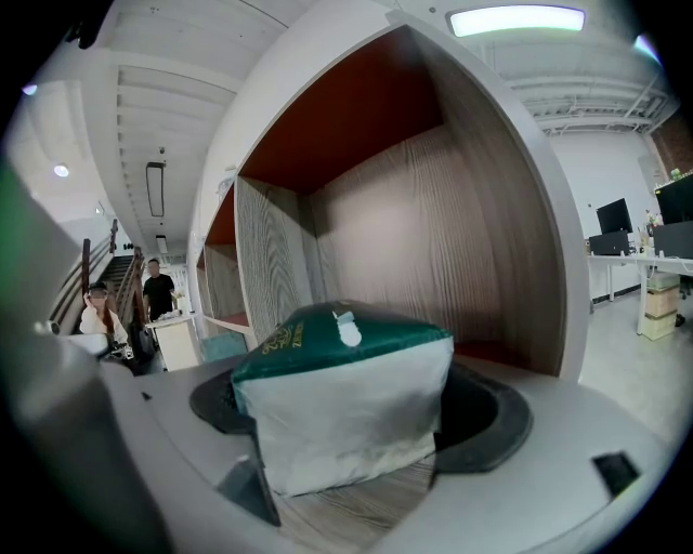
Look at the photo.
Q1. Using depth, how far is the surface at (227, 312) from the surface at (316, 222), in cm? Digits only.
A1. 35.2

Q2. Using depth, how far is the surface at (270, 267) from the surface at (271, 299), in cm? Digits only.
A2. 4.1

Q3. Using depth, how far is the surface at (199, 317) from the surface at (454, 249), in cm? Digits only.
A3. 84.5

Q4. 60 cm: is the surface at (227, 312) farther than that from the camera? (yes/no)
A4. no

